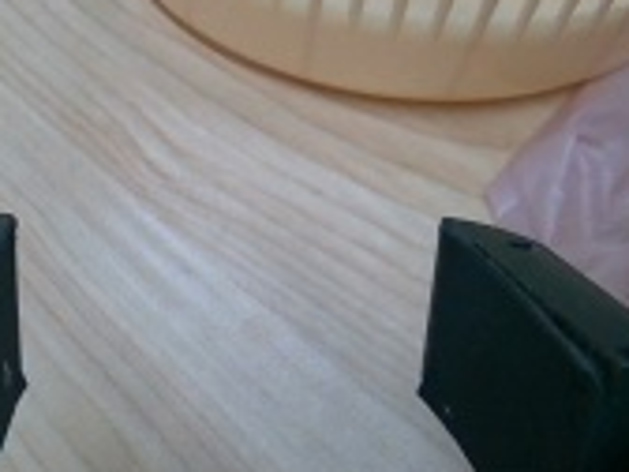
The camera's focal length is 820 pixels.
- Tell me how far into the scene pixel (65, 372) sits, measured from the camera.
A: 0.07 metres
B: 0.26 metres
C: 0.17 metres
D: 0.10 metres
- C: 0.17 metres
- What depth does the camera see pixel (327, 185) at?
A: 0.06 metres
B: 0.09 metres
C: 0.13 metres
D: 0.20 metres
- D: 0.20 metres
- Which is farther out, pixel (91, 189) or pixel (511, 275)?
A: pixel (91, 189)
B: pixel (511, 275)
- A: pixel (91, 189)
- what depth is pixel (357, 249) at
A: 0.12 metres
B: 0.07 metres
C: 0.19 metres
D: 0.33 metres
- C: 0.19 metres
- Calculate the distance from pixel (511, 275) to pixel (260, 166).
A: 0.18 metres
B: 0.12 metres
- B: 0.12 metres
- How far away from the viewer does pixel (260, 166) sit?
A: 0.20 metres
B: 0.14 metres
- A: 0.20 metres
